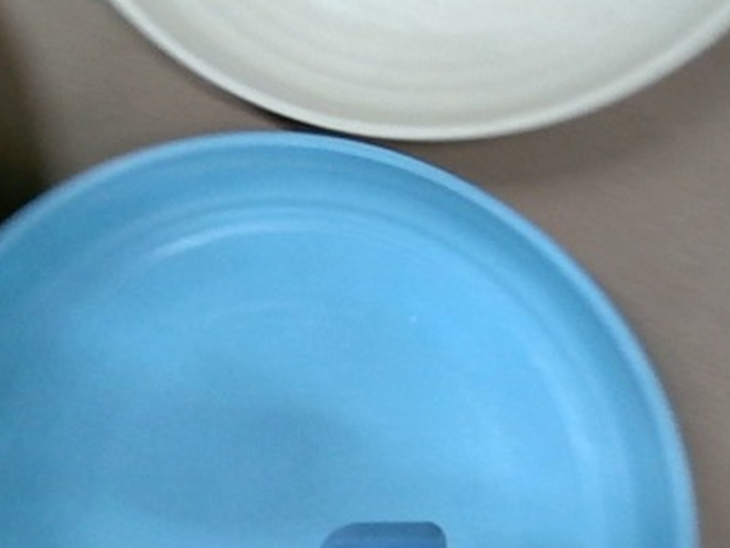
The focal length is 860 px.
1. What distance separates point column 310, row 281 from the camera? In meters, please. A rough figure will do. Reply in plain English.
0.22 m, roughly.
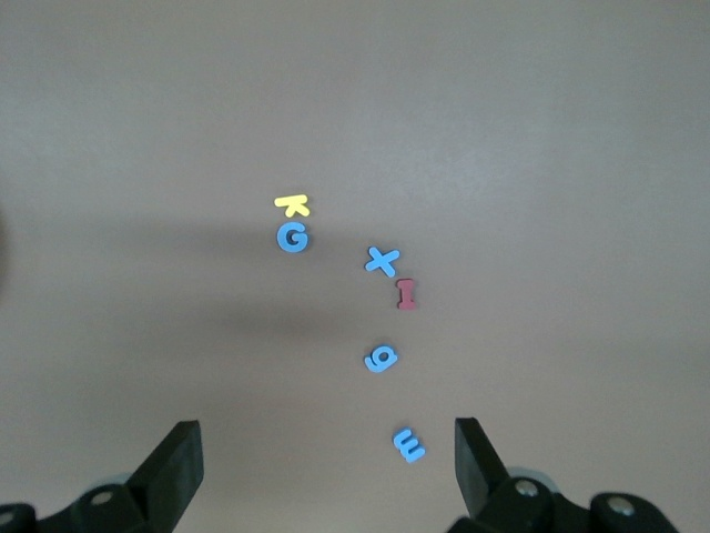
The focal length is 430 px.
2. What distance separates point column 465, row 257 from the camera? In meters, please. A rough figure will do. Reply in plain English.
0.46 m, roughly.
